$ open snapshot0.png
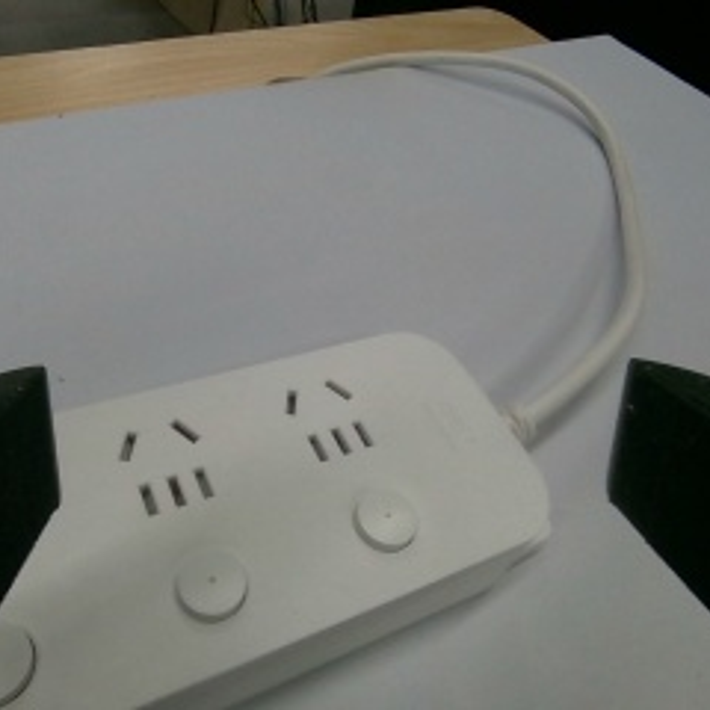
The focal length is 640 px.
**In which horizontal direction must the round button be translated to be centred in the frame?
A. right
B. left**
A

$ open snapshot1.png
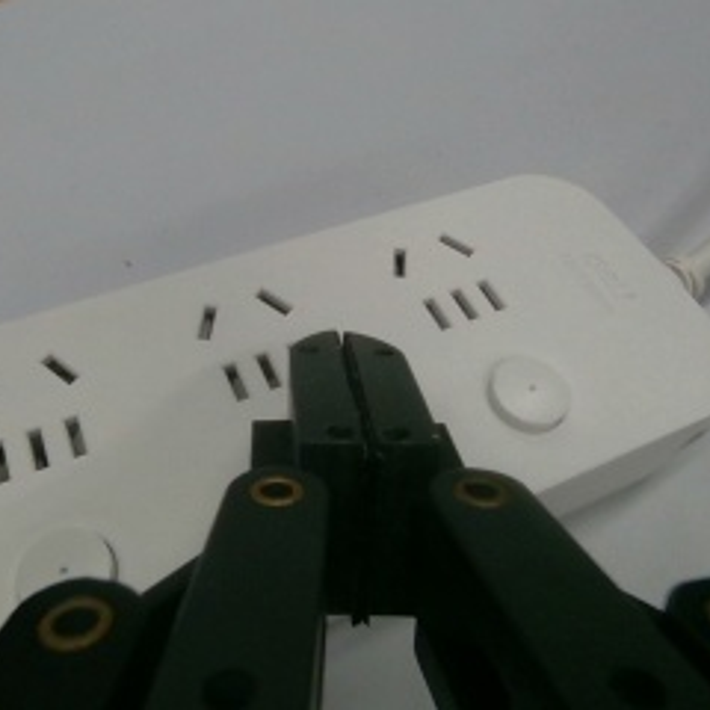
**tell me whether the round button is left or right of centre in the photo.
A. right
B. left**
A

